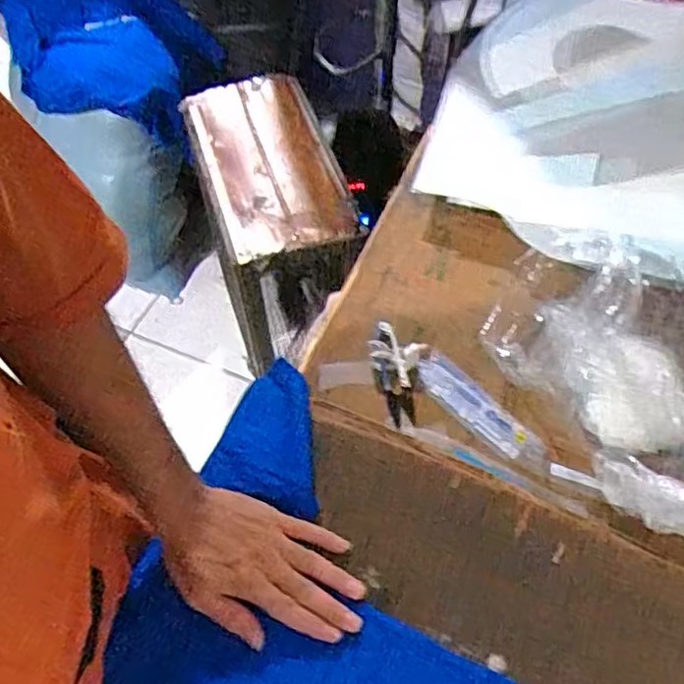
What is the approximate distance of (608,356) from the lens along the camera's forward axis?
69.5 centimetres

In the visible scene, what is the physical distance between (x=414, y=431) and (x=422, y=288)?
7.06 inches

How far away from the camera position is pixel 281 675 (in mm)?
539

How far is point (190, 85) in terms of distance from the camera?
4.769 ft

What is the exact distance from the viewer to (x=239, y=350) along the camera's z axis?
5.762 ft

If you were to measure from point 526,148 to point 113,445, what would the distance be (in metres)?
0.623

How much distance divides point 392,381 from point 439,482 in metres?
0.134

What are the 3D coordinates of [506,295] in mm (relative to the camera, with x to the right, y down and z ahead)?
(188, -53, 753)

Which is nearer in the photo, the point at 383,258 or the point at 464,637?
the point at 464,637

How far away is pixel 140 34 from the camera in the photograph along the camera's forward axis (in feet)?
4.781

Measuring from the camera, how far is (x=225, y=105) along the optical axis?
1316 mm

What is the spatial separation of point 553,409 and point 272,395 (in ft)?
0.963

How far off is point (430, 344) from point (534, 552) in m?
0.248

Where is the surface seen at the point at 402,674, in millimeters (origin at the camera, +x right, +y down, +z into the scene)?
(49, 271, 538)

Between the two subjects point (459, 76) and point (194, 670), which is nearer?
point (194, 670)

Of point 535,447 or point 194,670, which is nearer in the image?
point 194,670

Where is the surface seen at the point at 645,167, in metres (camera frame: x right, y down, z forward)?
(0.370, -0.213, 0.805)

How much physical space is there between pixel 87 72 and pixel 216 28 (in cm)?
30.8

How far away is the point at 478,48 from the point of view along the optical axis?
872mm

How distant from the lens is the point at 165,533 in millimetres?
554

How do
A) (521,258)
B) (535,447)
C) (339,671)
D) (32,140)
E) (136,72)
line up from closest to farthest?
(32,140) → (339,671) → (535,447) → (521,258) → (136,72)

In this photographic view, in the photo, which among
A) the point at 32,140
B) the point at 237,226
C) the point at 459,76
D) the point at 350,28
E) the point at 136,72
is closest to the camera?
the point at 32,140

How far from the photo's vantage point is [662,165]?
79.8cm
